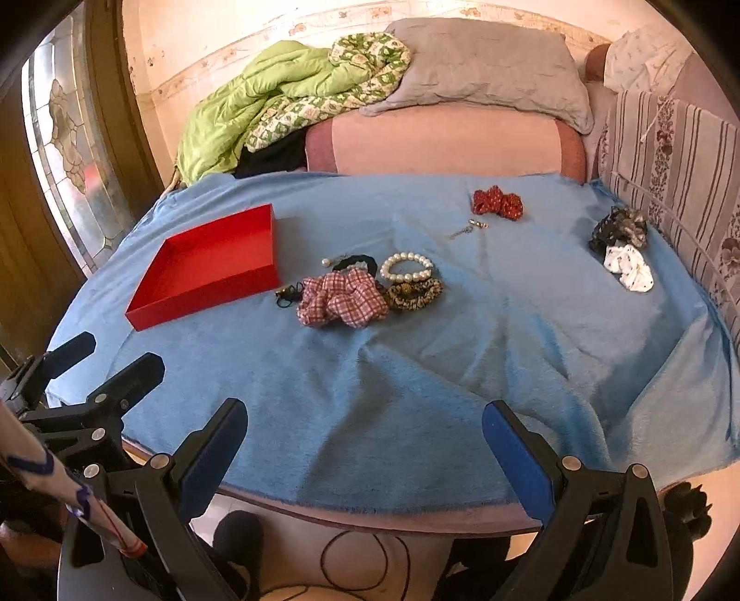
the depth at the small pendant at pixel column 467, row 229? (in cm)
About 40 cm.
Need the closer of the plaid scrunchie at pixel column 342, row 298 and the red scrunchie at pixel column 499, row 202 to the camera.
Looks like the plaid scrunchie.
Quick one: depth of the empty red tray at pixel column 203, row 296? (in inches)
13 in or so.
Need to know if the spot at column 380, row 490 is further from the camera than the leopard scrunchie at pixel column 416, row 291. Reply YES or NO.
NO.
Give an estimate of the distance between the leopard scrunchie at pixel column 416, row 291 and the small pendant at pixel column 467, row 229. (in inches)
Somewhere around 7 in.
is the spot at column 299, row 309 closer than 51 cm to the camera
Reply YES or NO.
YES.
